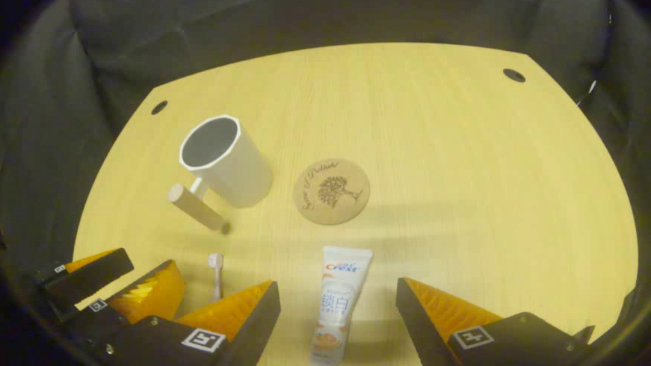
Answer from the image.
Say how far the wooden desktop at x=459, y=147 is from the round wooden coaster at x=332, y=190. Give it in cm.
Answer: Around 19.7 cm.
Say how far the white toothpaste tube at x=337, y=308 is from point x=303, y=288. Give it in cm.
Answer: Around 6.0 cm.
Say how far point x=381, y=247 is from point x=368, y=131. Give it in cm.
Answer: Around 19.8 cm.
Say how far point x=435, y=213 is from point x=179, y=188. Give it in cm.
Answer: Around 28.2 cm.
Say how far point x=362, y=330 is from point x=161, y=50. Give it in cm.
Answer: Around 91.9 cm.
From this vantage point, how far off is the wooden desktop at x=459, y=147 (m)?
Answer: Roughly 0.305 m.
